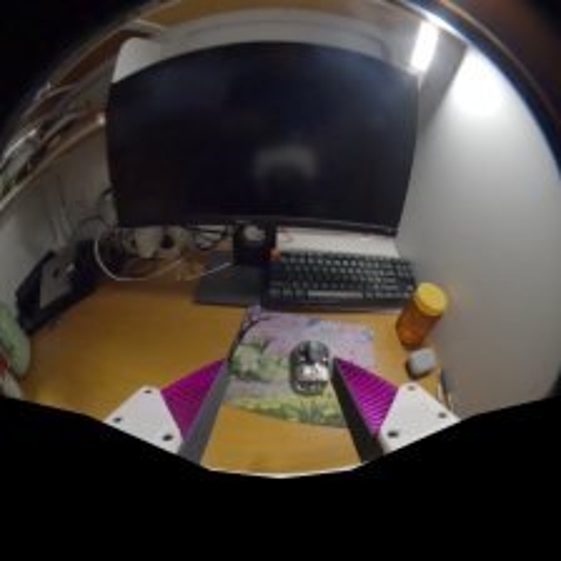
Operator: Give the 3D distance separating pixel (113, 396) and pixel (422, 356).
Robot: Best guess: 591 mm.
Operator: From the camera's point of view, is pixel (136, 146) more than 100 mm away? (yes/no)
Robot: yes
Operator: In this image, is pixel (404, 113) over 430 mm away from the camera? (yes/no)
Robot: no
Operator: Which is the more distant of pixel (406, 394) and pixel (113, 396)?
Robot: Farther: pixel (113, 396)
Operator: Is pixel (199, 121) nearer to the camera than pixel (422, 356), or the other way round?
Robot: The closer one is pixel (199, 121).
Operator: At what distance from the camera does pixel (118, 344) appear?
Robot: It's roughly 353 mm from the lens.
